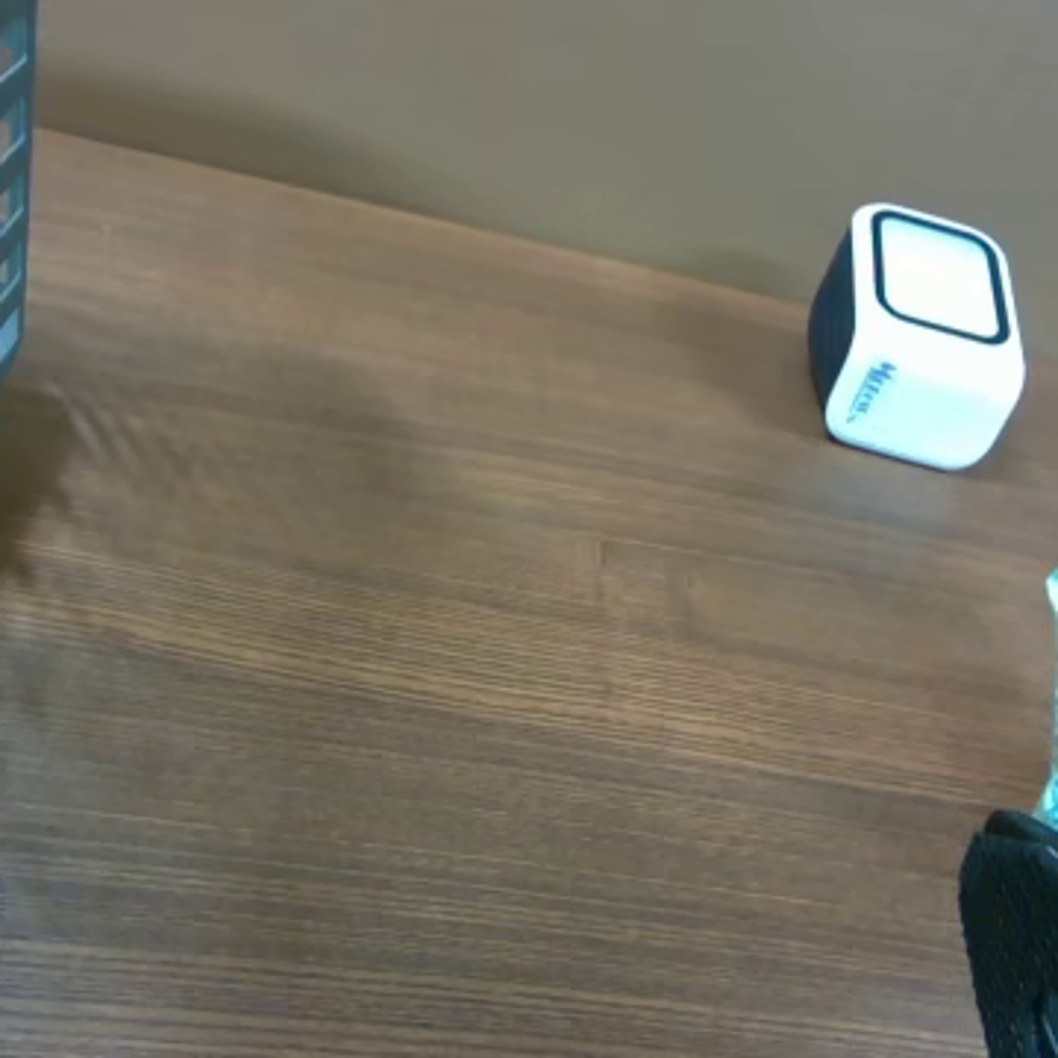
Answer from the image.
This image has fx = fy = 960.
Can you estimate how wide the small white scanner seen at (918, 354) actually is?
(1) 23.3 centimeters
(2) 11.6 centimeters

2

